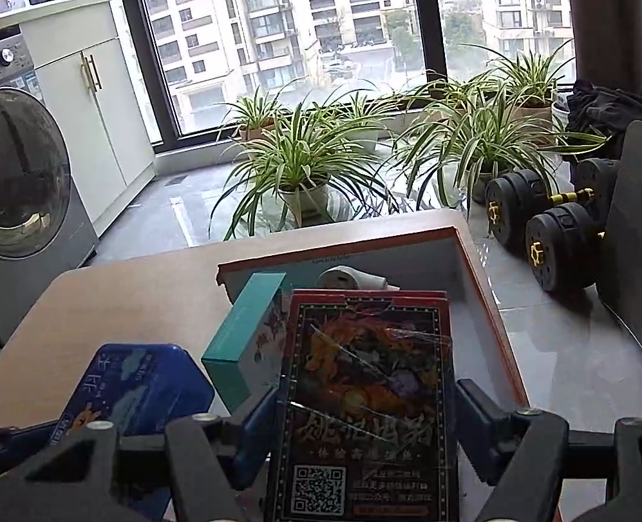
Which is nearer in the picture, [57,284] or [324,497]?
[324,497]

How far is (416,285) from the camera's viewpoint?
1.431 feet

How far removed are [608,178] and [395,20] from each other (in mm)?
1124

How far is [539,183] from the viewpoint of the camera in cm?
99.4

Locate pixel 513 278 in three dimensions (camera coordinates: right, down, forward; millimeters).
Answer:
(422, 36, 1000)

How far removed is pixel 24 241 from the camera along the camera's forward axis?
1.15 metres

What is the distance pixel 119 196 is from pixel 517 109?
1.48 metres

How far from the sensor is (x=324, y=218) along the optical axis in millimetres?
1353

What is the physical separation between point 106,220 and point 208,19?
91.1 cm

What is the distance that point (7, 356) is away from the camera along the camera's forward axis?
1.631 feet

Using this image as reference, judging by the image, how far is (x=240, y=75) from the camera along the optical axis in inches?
75.30

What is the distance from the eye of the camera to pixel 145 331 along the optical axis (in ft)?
1.56

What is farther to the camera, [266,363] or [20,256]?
[20,256]

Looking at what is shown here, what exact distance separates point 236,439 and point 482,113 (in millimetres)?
1282

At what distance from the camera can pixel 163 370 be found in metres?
0.18

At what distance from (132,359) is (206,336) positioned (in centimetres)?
26.1

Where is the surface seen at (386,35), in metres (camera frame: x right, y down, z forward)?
(0.245, -0.897, 1.751)

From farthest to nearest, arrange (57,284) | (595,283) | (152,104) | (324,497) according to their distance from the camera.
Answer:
(152,104) → (595,283) → (57,284) → (324,497)

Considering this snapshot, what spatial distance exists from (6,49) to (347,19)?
1.26 metres

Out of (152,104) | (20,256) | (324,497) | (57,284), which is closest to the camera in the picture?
(324,497)

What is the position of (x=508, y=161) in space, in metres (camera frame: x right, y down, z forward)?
(0.493, -0.269, 1.193)

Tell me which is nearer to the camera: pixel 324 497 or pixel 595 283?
pixel 324 497

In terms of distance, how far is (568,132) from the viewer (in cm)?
111.8
